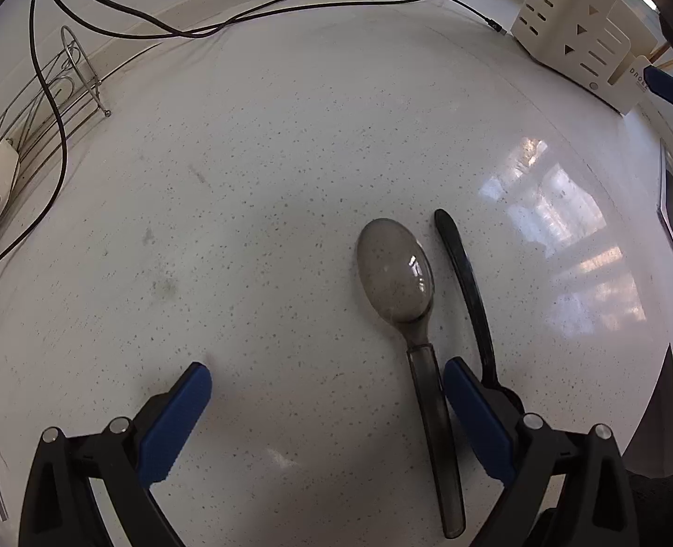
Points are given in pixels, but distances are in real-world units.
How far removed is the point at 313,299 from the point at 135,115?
0.197m

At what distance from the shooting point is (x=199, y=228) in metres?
0.130

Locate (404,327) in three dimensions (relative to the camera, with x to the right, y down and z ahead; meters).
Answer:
(0.029, 0.023, 0.118)

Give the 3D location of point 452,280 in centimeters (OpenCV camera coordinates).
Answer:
(5.4, 0.3, 12.7)

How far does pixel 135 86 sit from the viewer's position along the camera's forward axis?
0.166 meters

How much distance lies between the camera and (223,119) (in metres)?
0.150

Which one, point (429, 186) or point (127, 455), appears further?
point (429, 186)

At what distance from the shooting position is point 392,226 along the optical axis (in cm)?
13.3

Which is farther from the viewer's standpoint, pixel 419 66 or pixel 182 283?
pixel 419 66

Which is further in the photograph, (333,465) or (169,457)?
(333,465)

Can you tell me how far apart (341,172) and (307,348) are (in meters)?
0.087

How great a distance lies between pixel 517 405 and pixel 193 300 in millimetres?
165

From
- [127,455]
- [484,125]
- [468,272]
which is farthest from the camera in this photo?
[484,125]

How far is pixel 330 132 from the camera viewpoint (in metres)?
0.148

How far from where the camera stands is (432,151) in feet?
0.484

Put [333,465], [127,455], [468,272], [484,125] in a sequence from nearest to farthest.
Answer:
1. [127,455]
2. [333,465]
3. [468,272]
4. [484,125]

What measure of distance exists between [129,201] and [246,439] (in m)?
0.145

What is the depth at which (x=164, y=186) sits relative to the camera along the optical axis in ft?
0.449

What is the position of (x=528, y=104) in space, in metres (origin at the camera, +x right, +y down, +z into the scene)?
(0.163, -0.144, 0.171)

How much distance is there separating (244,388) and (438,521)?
0.117 meters

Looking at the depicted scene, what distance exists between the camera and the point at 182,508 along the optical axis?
91 millimetres

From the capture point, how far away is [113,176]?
139mm

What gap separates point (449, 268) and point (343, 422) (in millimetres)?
84
